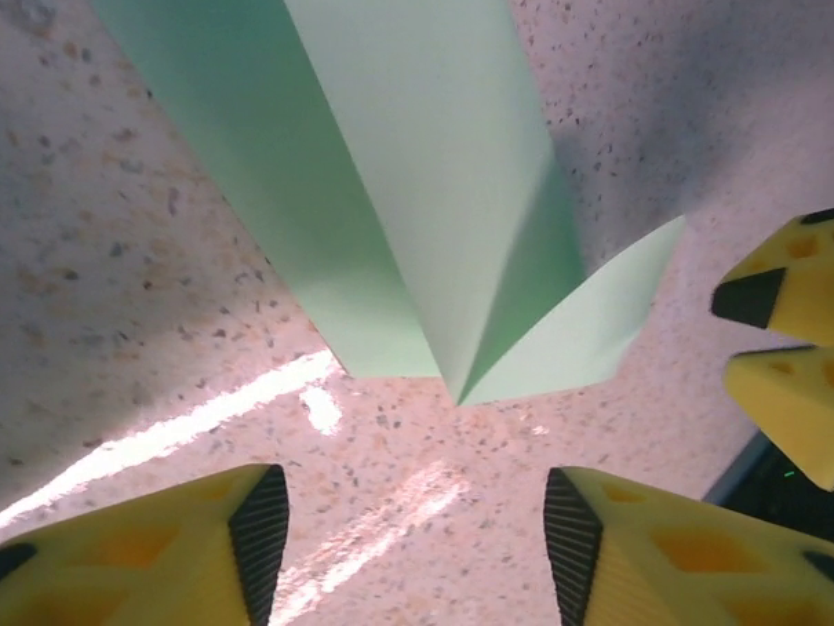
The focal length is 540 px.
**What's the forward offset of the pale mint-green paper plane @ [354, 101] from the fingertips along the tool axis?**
64 mm

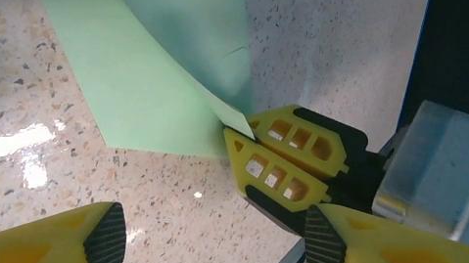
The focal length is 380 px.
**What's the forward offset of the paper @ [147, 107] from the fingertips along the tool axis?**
72 mm

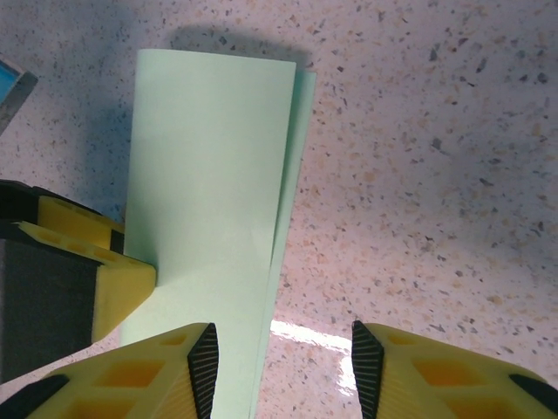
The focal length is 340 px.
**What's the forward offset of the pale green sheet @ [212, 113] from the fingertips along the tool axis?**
94 mm

